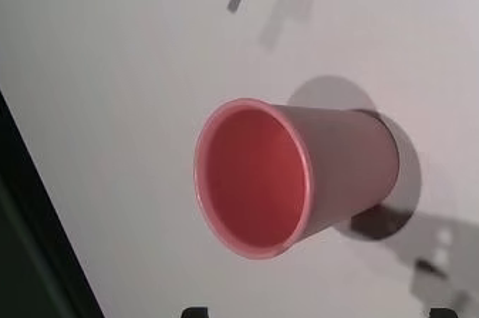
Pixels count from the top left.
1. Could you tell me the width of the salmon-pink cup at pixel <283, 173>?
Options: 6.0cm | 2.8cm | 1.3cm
6.0cm
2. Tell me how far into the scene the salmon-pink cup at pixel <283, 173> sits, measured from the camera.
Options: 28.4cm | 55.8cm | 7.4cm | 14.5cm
28.4cm
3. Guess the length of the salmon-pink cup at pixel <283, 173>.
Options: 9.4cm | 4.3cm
9.4cm
